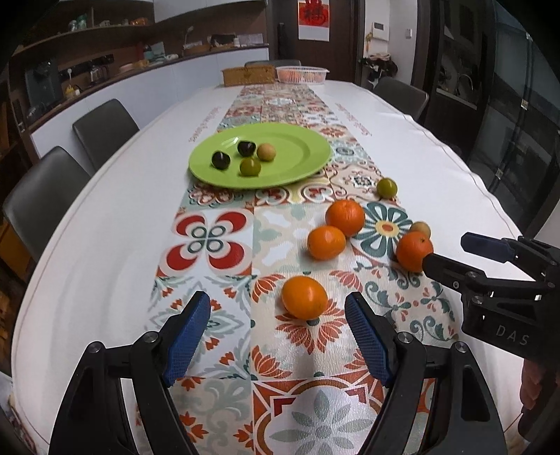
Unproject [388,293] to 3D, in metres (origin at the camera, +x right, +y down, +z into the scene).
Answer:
(0.100, 0.050, 0.171)

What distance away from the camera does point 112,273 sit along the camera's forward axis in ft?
0.626

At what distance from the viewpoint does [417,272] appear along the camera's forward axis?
0.600 ft

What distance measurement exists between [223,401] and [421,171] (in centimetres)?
42.5

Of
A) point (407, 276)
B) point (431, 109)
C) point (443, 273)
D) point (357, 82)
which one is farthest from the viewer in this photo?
point (357, 82)

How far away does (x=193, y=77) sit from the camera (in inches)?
57.51

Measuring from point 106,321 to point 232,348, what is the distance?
0.137 meters

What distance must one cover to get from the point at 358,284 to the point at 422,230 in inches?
3.74

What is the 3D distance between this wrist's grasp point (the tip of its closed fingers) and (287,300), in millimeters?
26

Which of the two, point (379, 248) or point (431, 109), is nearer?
point (379, 248)

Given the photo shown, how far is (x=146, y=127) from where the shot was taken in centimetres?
53.7

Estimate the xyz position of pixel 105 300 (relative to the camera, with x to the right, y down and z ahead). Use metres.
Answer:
(-0.184, 0.067, 0.168)

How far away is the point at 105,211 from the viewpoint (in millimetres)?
266

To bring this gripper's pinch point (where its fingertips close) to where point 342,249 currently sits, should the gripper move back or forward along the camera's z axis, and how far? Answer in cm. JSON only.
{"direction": "forward", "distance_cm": 5.7}

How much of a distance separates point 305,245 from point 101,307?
22.9 cm

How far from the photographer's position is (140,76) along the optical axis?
940mm

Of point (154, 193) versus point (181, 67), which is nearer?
point (154, 193)

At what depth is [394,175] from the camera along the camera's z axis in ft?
0.968

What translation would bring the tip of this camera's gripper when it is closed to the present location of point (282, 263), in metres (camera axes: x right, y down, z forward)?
(0.005, -0.011, 0.066)

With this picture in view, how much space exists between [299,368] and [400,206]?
0.747ft

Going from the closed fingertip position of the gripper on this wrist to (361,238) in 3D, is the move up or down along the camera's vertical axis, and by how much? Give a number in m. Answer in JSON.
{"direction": "up", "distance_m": 0.034}

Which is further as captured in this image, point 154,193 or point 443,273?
point 154,193

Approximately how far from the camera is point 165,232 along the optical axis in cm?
22.7

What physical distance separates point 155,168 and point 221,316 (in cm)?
31.0

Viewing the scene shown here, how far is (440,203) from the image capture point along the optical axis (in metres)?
0.253

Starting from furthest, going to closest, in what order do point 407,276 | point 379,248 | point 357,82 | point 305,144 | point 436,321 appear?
point 357,82 > point 305,144 > point 379,248 > point 407,276 > point 436,321

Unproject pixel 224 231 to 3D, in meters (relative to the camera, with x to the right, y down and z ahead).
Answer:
(-0.057, -0.007, 0.225)
